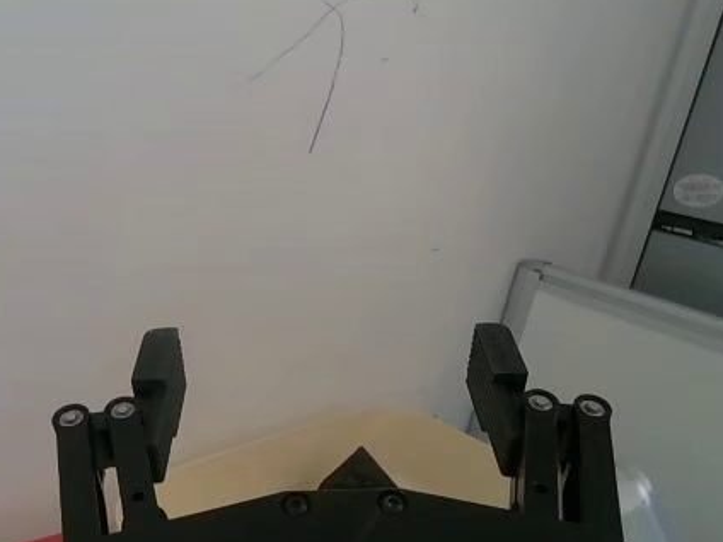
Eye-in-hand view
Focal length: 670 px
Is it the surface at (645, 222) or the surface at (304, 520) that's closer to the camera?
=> The surface at (304, 520)
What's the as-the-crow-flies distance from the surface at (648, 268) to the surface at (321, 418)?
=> 53.0 cm
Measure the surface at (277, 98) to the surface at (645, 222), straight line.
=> 64.3 cm
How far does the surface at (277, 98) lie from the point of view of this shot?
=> 47.1 cm
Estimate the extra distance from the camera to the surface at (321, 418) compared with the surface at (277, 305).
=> 9.3 cm
